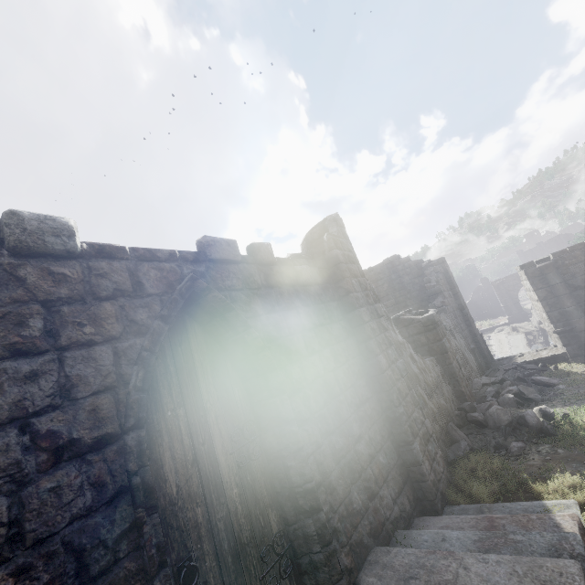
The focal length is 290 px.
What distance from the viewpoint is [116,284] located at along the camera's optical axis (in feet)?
9.42

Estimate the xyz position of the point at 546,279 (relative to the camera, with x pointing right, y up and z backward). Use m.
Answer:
(13.31, 0.70, -15.34)

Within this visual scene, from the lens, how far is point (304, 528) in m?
3.72

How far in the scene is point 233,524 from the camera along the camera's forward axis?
3268mm

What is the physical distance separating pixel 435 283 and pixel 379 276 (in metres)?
4.94

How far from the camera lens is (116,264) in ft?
9.66

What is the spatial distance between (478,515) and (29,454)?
260 inches

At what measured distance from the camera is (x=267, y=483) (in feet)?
12.3

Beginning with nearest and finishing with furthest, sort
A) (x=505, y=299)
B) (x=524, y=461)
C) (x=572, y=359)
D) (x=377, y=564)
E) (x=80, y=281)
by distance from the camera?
1. (x=80, y=281)
2. (x=377, y=564)
3. (x=524, y=461)
4. (x=572, y=359)
5. (x=505, y=299)

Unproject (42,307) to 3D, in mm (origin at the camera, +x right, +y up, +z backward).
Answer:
(-2020, -122, -2363)

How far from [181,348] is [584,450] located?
836cm

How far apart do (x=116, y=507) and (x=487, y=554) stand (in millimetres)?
4137

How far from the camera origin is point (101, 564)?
2.12 m

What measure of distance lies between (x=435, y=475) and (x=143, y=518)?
5.77 metres

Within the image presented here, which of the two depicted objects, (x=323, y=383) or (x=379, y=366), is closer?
(x=323, y=383)

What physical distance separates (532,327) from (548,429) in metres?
35.1

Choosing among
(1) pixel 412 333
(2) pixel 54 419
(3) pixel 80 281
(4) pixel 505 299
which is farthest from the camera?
(4) pixel 505 299

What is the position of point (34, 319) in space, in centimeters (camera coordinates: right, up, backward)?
(-203, -21, -230)

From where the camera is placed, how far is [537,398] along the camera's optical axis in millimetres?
9984

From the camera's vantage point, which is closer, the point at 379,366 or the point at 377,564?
the point at 377,564

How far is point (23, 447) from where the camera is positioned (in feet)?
6.63

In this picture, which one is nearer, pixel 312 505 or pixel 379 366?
pixel 312 505

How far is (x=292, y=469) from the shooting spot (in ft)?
12.6
